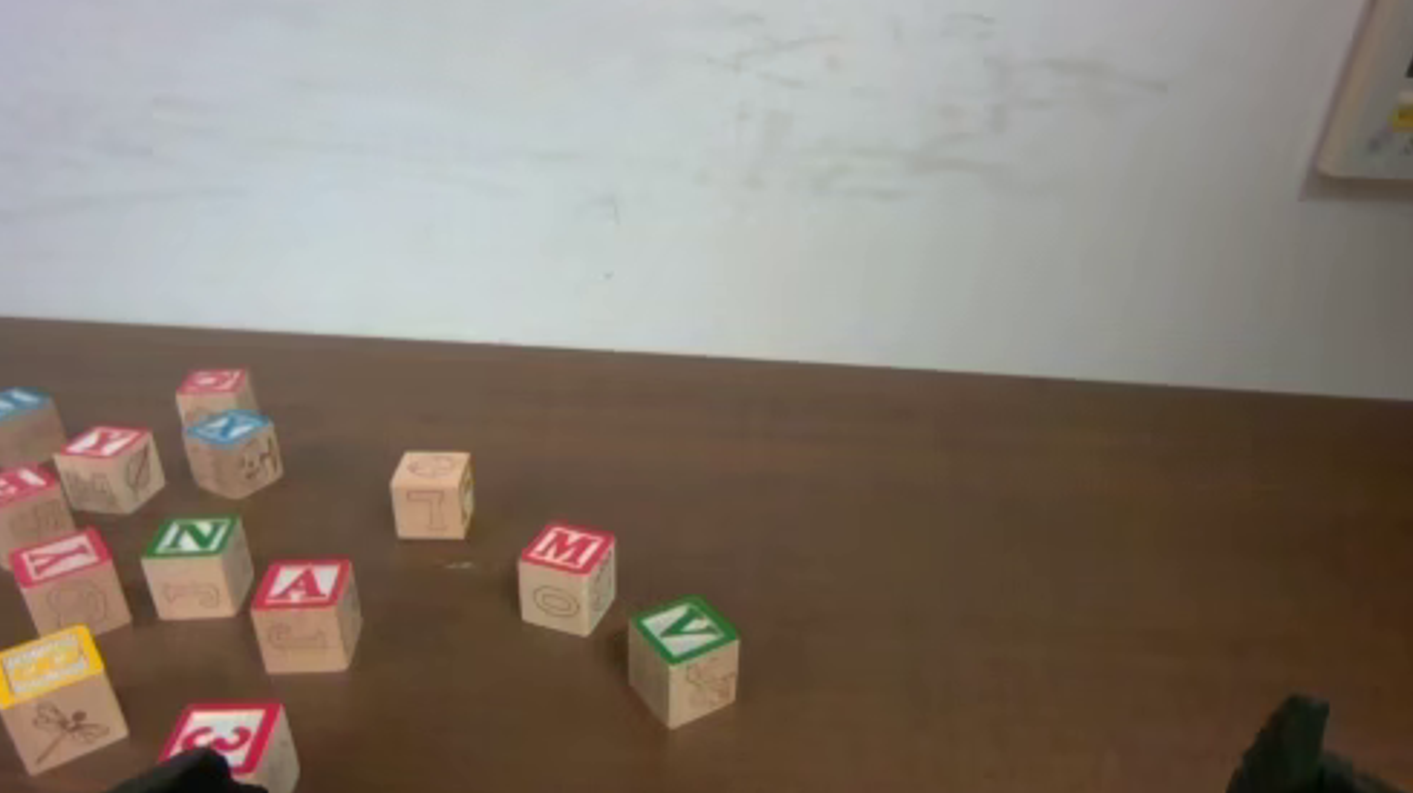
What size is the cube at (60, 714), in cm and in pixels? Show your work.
Actual span ≈ 4.1 cm
Edge pixels: (33, 642), (76, 755)
Apparent span = sqrt((76 - 33)^2 + (755 - 642)^2) = 121 px
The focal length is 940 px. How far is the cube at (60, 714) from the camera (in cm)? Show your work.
Depth = focal length * actual span / apparent span = 940 * 4.1 / 121 = 31.9 cm
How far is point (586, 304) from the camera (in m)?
0.628
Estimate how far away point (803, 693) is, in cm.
35.5
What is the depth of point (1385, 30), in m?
0.521
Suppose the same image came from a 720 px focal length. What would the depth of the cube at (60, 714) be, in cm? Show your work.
Depth = focal length * actual span / apparent span = 720 * 4.1 / 121 = 24.4 cm
